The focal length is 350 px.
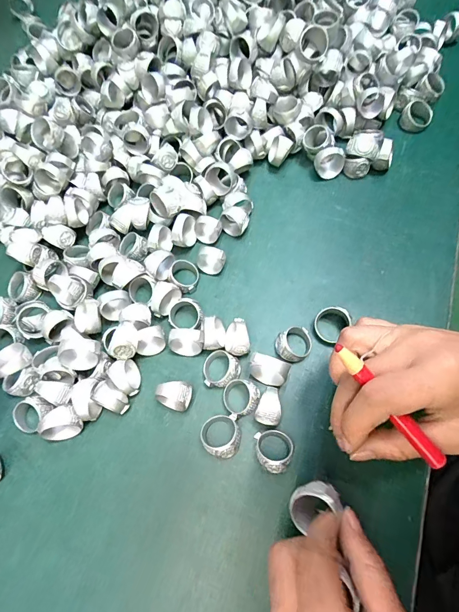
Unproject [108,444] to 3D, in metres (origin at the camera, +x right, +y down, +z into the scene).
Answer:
(-0.085, 0.097, 0.246)

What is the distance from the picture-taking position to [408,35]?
0.35m

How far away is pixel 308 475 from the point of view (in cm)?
23.0

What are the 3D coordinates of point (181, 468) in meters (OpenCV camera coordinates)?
(-0.033, 0.110, 0.238)

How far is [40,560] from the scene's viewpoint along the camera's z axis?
22.5 cm

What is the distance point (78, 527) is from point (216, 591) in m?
0.10

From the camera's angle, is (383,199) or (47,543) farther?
(383,199)

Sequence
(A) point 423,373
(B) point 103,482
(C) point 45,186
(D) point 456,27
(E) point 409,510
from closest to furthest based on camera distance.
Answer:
1. (A) point 423,373
2. (E) point 409,510
3. (B) point 103,482
4. (C) point 45,186
5. (D) point 456,27

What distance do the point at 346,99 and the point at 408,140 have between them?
73 mm

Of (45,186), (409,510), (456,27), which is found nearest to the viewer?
(409,510)

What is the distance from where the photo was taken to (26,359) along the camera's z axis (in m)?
0.26

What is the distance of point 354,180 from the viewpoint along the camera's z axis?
32.0cm

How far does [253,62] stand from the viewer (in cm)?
32.3

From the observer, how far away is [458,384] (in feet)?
0.51

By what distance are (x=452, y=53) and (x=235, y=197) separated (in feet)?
1.01

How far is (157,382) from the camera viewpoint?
26.3 cm

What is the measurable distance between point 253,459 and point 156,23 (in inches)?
15.46

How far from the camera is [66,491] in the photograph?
0.24 metres

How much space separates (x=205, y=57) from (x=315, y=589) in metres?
0.38

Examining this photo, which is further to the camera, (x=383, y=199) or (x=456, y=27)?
(x=456, y=27)

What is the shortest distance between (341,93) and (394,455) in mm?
311

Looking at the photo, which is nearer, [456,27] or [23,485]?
[23,485]

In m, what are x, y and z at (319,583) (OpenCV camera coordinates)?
(0.037, 0.114, 0.143)
